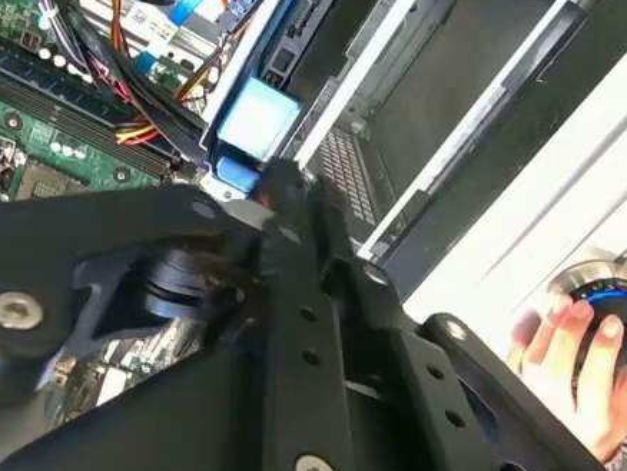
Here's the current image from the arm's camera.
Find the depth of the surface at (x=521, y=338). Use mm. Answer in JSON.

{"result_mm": 454}

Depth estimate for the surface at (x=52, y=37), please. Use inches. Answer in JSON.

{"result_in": 12.4}

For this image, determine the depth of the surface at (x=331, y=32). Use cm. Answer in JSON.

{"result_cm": 19.7}

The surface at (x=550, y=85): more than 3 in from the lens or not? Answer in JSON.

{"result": true}

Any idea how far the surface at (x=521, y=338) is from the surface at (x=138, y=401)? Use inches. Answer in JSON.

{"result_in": 16.9}

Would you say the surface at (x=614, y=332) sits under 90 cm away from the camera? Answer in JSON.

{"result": true}

